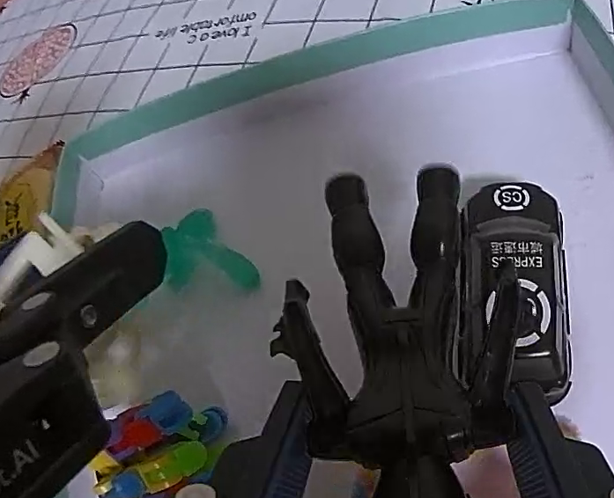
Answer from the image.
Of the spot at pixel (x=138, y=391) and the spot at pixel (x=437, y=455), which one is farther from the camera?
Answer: the spot at pixel (x=138, y=391)
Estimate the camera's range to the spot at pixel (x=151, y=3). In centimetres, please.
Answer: approx. 31.7 cm
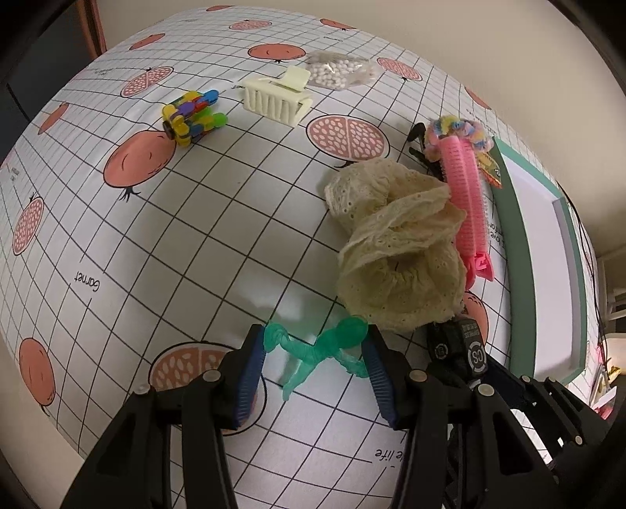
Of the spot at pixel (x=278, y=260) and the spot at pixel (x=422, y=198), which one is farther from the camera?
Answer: the spot at pixel (x=278, y=260)
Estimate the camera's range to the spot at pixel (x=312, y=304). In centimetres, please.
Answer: approx. 13.6 cm
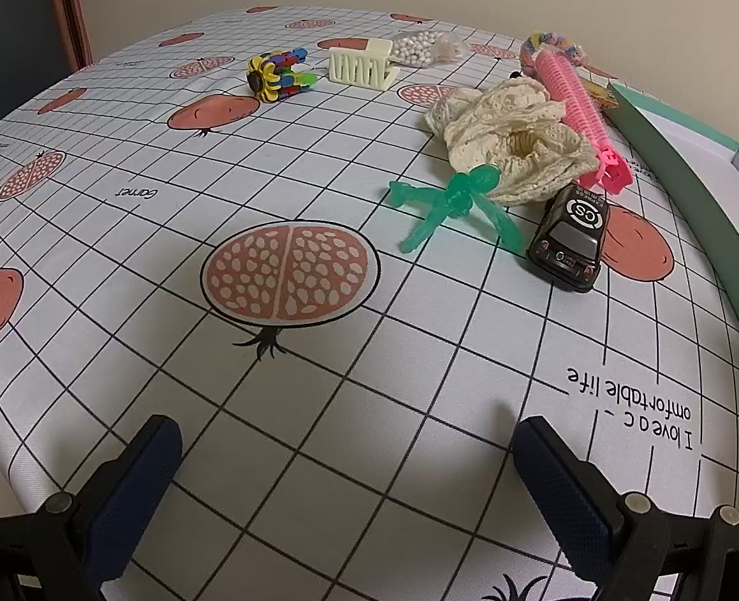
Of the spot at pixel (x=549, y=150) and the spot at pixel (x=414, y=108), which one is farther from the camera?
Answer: the spot at pixel (x=414, y=108)
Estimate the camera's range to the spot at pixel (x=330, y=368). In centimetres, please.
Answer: approx. 12.8 cm
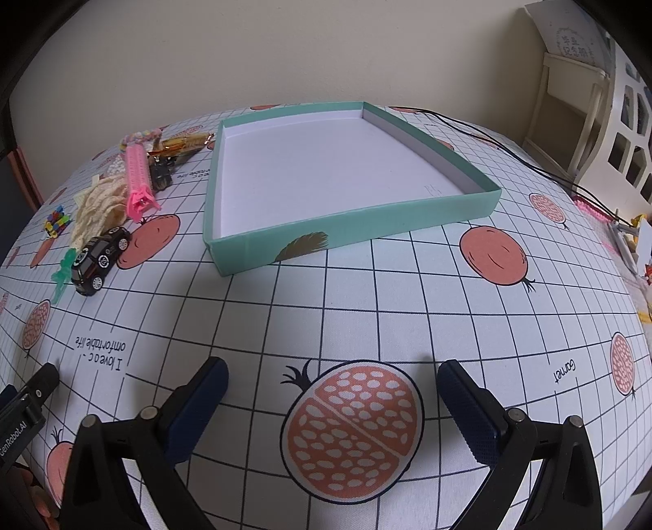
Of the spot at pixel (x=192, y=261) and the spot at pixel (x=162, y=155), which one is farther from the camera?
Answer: the spot at pixel (x=162, y=155)
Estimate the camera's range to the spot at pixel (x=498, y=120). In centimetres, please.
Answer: approx. 41.1 cm
